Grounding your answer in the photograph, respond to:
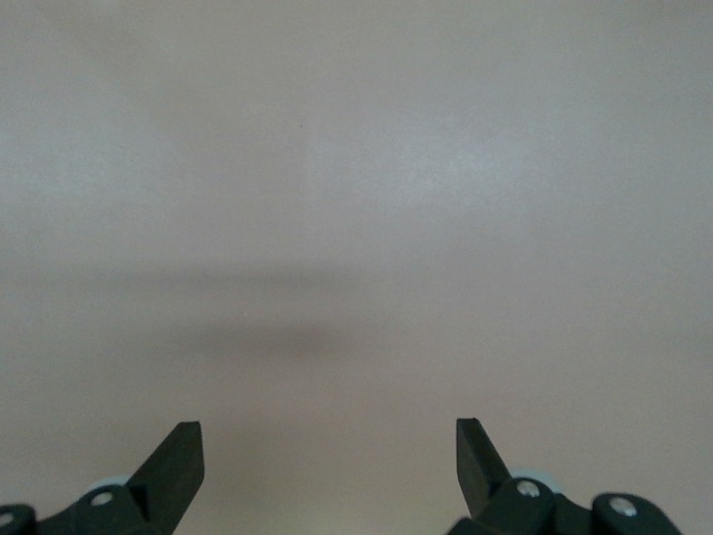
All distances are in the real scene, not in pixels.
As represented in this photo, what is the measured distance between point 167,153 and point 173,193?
0.06 metres

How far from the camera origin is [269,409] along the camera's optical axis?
0.64m

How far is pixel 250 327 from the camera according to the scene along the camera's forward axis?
0.63m

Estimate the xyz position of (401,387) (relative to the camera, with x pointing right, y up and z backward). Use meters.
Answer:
(0.062, -0.173, -0.633)

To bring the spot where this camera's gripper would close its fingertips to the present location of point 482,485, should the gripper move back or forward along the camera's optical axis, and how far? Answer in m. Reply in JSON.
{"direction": "back", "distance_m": 0.046}

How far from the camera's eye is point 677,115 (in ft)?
1.88

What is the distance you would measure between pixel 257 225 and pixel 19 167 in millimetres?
353

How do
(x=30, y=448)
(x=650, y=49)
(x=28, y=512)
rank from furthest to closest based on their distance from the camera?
(x=30, y=448), (x=650, y=49), (x=28, y=512)

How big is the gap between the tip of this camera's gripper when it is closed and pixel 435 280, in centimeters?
46.4

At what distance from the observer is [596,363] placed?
619 mm

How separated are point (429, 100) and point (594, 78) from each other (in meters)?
0.22

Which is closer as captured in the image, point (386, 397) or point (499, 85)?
point (499, 85)

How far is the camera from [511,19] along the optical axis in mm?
565

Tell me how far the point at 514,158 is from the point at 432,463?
1.500 ft

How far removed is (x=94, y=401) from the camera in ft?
2.13

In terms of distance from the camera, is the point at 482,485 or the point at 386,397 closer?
the point at 482,485

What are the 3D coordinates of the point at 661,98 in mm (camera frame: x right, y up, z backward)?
(404, 228, -571)

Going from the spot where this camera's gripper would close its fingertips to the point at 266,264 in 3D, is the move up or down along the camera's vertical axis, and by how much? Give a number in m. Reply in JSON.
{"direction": "up", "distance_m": 0.066}

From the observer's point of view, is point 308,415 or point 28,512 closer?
point 28,512

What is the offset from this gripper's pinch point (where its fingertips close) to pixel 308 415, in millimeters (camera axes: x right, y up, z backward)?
(-65, -158, -479)

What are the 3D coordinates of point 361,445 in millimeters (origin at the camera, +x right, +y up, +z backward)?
(4, -264, -646)

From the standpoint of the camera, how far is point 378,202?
0.60 meters

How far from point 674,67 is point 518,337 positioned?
414 millimetres

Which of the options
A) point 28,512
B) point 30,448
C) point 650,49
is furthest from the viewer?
point 30,448

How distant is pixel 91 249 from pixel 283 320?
29.7 centimetres

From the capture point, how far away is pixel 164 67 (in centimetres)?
58.7

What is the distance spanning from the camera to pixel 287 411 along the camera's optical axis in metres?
0.64
